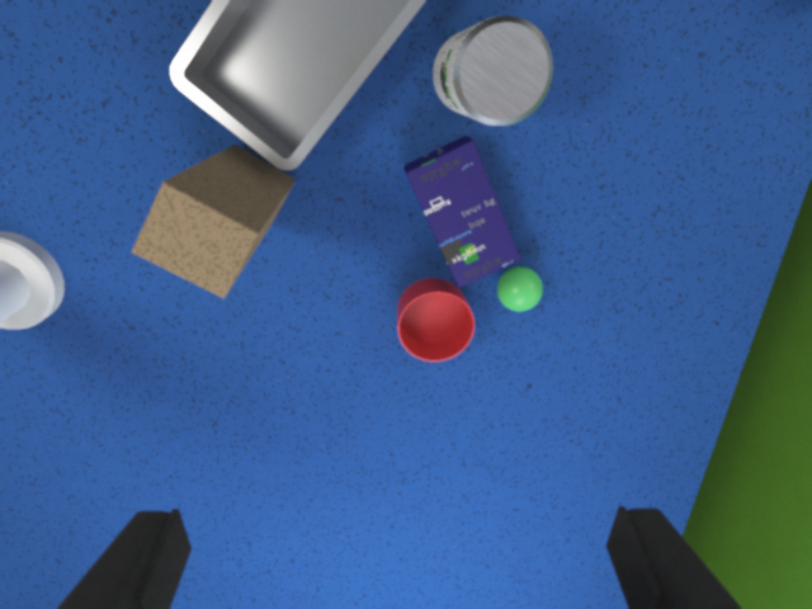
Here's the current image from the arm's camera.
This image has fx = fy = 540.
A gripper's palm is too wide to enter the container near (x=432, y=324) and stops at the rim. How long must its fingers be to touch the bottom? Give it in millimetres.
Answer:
36
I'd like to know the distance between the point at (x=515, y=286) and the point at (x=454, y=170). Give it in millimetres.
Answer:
122
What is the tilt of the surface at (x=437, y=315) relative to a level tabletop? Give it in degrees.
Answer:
0
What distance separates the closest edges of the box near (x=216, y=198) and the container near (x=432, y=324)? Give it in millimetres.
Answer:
140
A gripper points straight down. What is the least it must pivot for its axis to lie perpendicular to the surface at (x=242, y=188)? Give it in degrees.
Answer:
90
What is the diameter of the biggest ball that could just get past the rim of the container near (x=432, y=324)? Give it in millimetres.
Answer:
70
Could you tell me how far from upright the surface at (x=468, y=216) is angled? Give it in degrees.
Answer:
90
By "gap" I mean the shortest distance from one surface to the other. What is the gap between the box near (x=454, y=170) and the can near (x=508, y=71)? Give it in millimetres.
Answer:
17
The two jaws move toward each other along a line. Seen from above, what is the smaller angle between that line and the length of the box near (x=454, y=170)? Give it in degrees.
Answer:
65
